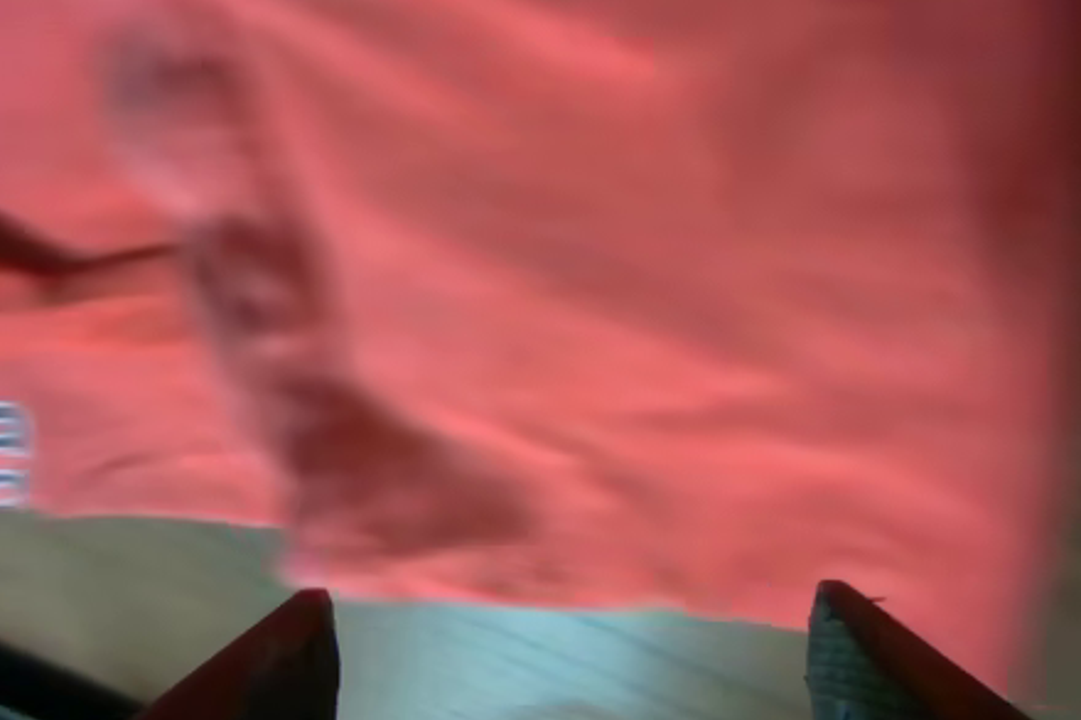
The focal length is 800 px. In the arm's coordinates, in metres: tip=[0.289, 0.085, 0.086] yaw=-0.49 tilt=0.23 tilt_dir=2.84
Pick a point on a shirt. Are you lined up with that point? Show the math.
Shirt: at (600, 239)
Where the gripper would land: (670, 317)
Error right in the picture ≈ -0.016 m
Error up in the picture ≈ 0.017 m
Picture right, in the arm's axes = (cos(yaw), sin(yaw)) = (cos(-0.49), sin(-0.49)) = (0.882, -0.471)
Picture up, in the arm's axes = (-sin(yaw), cos(yaw)) = (0.471, 0.882)
Move = error right · picture right + error up · picture up = -0.016 · (0.882, -0.471) + 0.017 · (0.471, 0.882) = (-0.006, 0.023) m
Goal = tip + move = (0.289, 0.085) + (-0.006, 0.023) = (0.283, 0.108) m
Length of the move = √((-0.006)² + 0.023²) = 0.024 m
Lined up (within 0.02 m)? 0.024 ≥ 0.02, so no
